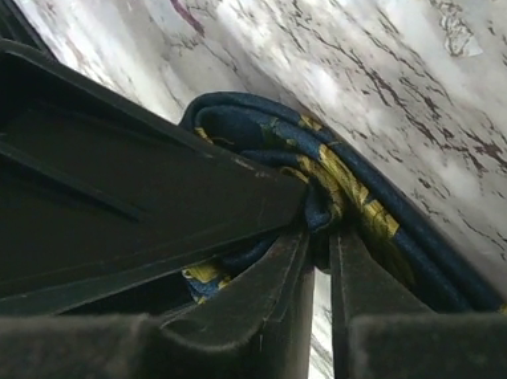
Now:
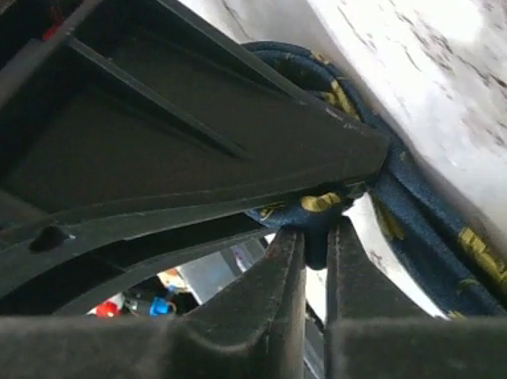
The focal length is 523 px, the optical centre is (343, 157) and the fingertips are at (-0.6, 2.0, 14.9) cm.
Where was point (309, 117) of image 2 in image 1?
[217, 170]
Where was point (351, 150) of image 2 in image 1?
[264, 200]
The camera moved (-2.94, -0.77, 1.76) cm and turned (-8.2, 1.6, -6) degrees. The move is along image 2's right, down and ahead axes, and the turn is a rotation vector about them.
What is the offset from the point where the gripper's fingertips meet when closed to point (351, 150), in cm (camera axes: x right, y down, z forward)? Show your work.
Same point in image 1: (264, 200)
Lens distortion: small
Corrected for the turn = (264, 200) rotated by (8.2, -1.6, 6) degrees = (249, 116)
Parallax in x = 249 − 351 = -102 px
Pixels from centre = 249 − 343 = -94 px
Depth = (focal length × move right − pixels from centre × move ahead) / parallax = (523 × (-2.94) − (-94) × 1.76) / (-102) = (-1537.62 − (-165.44)) / (-102) = -1372.18 / (-102) = 13.5 cm
Right of the camera = (x − centre x) × depth / focal length = (351 − 343) × 13.5 / 523 = 0.2 cm
Down from the camera = (y − centre y) × depth / focal length = (150 − 157) × 13.5 / 523 = -0.2 cm
From the fingertips = (right, down, depth) − fingertips = (0.2, -0.2, 13.5) − (-0.6, 2.0, 14.9) = (0.8, -2.2, -1.4) cm
Between the fingers? no
